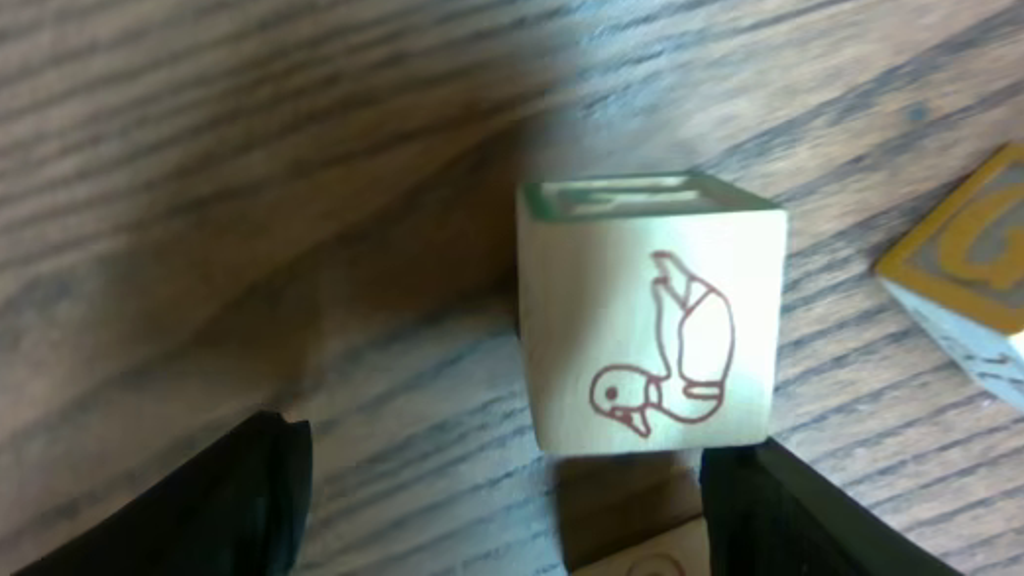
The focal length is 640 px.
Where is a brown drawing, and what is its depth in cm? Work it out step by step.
Location: (681, 390)
Edge pixels: (637, 434), (709, 285)
Apparent span = sqrt((709 - 637)^2 + (434 - 285)^2) = 165 px
Actual span ≈ 2.1 cm
Depth = focal length * actual span / apparent span = 640 * 2.1 / 165 = 8.1 cm
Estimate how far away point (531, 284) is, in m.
0.082
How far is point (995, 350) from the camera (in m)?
0.086
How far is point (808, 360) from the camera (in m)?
0.110
